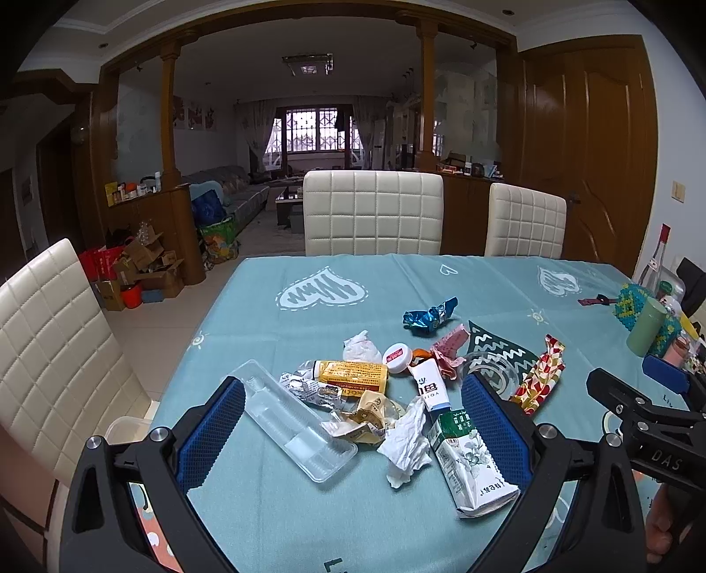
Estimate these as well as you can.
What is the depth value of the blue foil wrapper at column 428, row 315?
Roughly 38.6 cm

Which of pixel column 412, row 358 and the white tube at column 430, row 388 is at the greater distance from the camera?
Pixel column 412, row 358

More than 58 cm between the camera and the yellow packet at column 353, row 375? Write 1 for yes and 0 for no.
0

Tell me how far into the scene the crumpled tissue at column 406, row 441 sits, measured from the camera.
Roughly 20.4 cm

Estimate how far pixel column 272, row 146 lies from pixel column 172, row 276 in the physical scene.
Roughly 423.3 cm

